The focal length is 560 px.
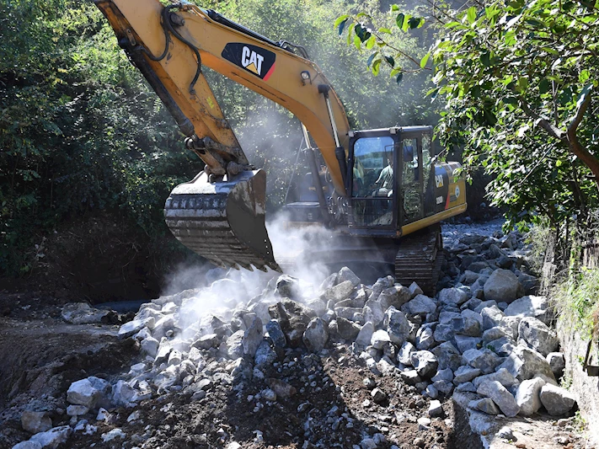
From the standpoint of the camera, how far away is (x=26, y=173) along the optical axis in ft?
28.6

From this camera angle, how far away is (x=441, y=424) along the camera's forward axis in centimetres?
428

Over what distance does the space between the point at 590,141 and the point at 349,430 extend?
268 cm

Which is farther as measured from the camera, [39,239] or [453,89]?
[39,239]

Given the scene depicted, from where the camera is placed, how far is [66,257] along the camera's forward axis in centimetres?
941

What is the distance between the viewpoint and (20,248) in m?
9.05

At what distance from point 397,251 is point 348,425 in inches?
134

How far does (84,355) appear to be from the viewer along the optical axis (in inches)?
226

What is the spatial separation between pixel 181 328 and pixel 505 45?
481 centimetres

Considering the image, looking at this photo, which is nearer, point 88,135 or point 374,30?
point 374,30

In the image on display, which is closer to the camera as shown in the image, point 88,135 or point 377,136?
point 377,136

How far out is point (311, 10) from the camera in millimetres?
13195

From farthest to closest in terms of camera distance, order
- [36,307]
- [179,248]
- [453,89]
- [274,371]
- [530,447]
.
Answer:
[179,248]
[36,307]
[274,371]
[530,447]
[453,89]

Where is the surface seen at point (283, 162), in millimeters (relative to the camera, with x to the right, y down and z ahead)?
(-342, -1327, 11902)

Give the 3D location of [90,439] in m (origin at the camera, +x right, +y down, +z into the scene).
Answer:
(-1.64, 1.69, 4.37)

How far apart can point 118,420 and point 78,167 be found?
5.89 metres

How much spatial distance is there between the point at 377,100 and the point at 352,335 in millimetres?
8955

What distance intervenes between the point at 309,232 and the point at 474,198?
835cm

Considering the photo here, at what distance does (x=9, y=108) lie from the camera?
26.2ft

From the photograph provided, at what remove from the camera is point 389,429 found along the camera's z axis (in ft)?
14.3

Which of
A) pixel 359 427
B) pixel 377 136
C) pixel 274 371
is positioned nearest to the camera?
pixel 359 427

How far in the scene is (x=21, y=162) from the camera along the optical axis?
9122 millimetres

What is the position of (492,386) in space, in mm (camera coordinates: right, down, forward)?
(1470, 1233, 4293)
